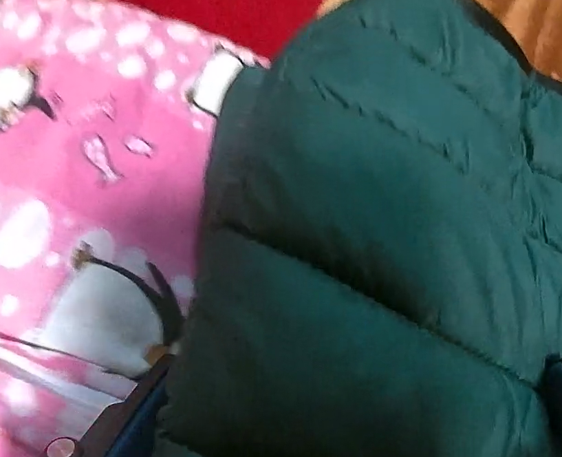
The estimated distance from the surface at (376, 279) to the surface at (31, 335) is 9.9 cm.
The depth of the surface at (128, 171) is 15.4 cm.
The surface at (143, 250) is farther from the camera than the surface at (221, 442) by 6.5 cm.
The picture puts the surface at (36, 124) at a depth of 14.7 cm.
Looking through the camera, the surface at (31, 335) is about 10.7 cm away.
The surface at (369, 208) sits 9.1 cm from the camera.
From where the picture was taken, the surface at (376, 279) is about 8.7 cm away.
